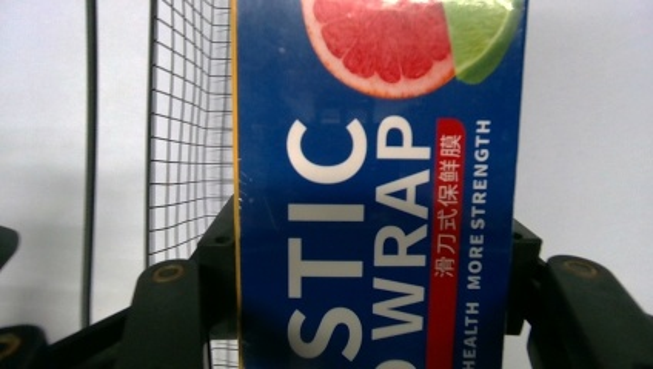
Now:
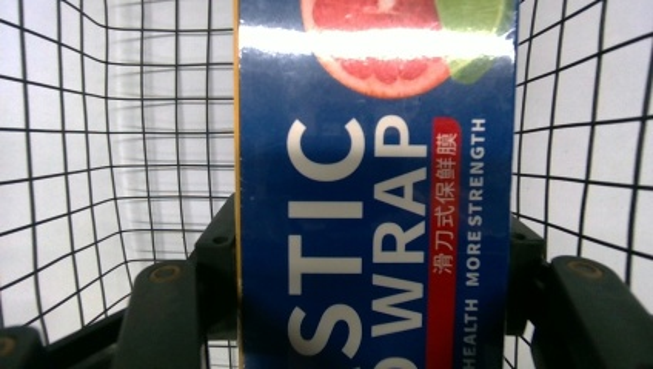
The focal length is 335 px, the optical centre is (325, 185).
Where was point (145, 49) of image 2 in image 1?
[224, 121]
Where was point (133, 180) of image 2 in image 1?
[213, 189]
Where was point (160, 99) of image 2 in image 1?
[230, 146]
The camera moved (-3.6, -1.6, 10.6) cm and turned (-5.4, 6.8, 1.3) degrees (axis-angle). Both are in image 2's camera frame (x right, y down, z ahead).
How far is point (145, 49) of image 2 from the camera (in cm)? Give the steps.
Match in image 1: (224, 121)
Lens distortion: small
Without the rotation = (224, 121) rotated by (5.4, -6.8, -1.3) degrees = (174, 87)
Disparity in y = 87 - 49 = 38 px
Pixels from centre = 87 - 185 = -98 px
Depth = (focal length × move down - pixels from centre × move ahead) / disparity = (335 × (-1.6) - (-98) × 10.6) / 38 = (-536 - (-1038.8)) / 38 = 502.8 / 38 = 13.2 cm
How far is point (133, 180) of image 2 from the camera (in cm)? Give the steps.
Match in image 1: (213, 189)
Lens distortion: small
Without the rotation = (213, 189) rotated by (5.4, -6.8, -1.3) degrees = (166, 160)
Disparity in x = 166 - 133 = 33 px
Pixels from centre = 166 - 325 = -159 px
Depth = (focal length × move right - pixels from centre × move ahead) / disparity = (335 × (-3.6) - (-159) × 10.6) / 33 = (-1206 - (-1685.4)) / 33 = 479.4 / 33 = 14.5 cm
